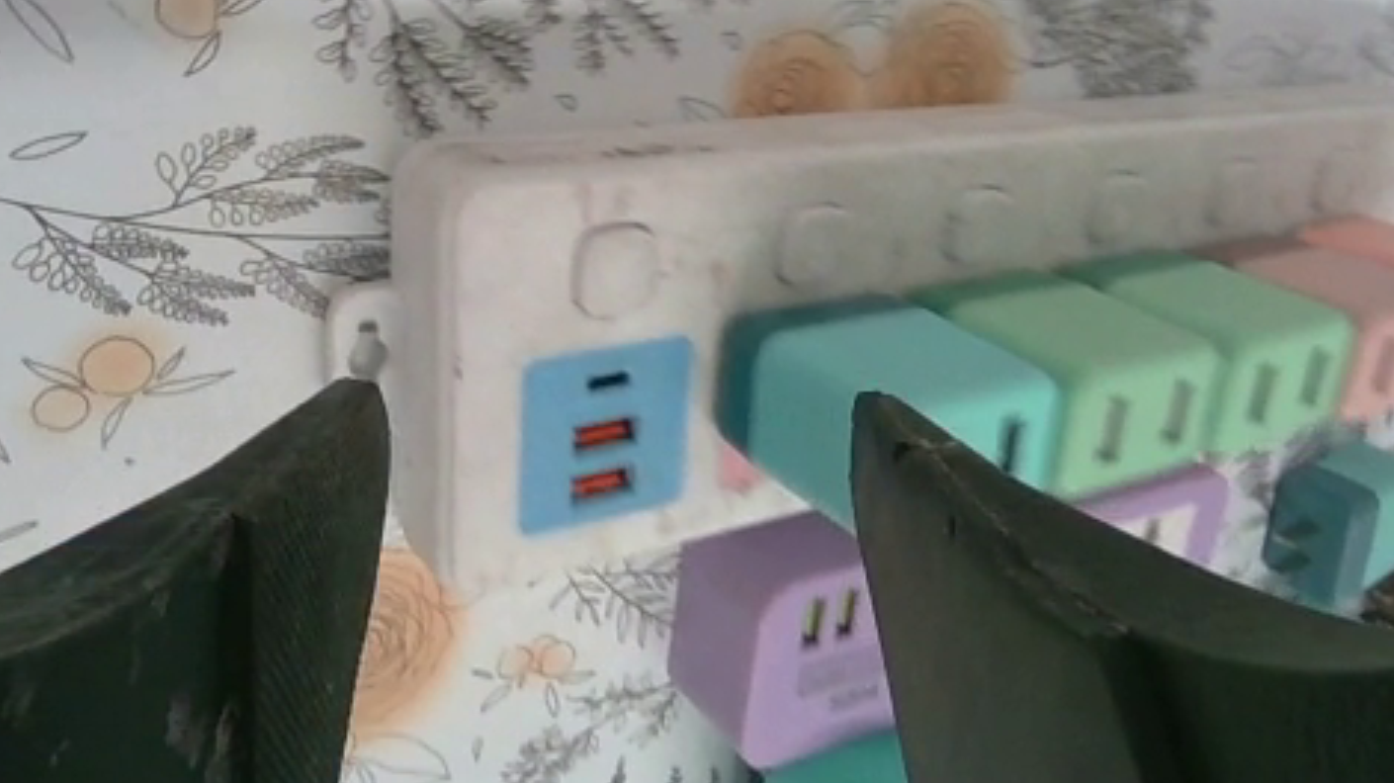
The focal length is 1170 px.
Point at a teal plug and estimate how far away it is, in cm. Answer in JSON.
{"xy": [799, 366], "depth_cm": 19.7}
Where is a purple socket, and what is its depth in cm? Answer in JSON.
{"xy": [772, 639], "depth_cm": 24.6}
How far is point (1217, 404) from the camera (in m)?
0.217
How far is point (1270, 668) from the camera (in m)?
0.055
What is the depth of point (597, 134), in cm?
21.0
